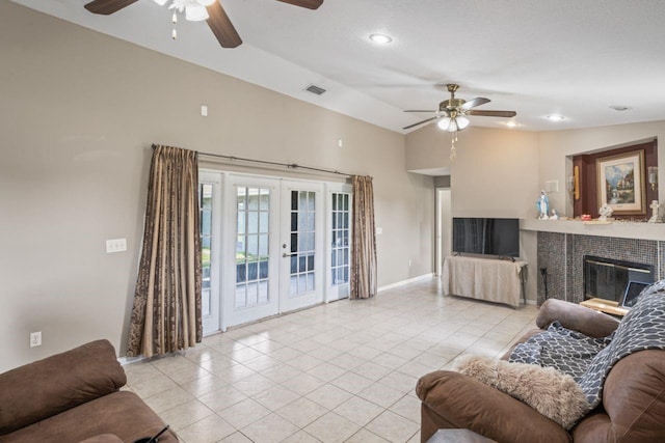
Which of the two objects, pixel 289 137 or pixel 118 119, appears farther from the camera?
pixel 289 137

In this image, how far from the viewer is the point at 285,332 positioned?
14.3 feet

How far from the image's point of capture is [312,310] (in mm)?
5348

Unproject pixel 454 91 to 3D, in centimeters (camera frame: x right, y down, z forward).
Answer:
(153, -163, 421)

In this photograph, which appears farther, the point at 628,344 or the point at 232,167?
the point at 232,167

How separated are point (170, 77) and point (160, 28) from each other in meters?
0.53

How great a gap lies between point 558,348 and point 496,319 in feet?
9.40

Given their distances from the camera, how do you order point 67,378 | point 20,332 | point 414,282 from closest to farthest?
point 67,378, point 20,332, point 414,282

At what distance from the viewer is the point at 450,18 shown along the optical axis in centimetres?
259

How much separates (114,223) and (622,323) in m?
4.12

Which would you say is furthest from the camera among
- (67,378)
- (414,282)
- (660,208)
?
(414,282)

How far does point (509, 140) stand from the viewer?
5.93m

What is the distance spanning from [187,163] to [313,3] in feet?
7.95

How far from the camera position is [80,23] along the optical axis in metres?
3.15

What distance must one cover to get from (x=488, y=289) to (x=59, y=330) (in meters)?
5.79

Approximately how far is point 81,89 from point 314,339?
3581 millimetres

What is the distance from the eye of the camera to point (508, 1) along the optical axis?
2238 millimetres

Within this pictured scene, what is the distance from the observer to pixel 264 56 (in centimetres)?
407

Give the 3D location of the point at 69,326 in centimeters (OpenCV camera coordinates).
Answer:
(-244, 97, 311)

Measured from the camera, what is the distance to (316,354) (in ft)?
12.1

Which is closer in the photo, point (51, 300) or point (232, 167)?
point (51, 300)

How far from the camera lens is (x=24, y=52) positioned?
2887 mm

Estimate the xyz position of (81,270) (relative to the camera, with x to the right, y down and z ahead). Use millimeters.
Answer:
(-2383, 464, 3189)
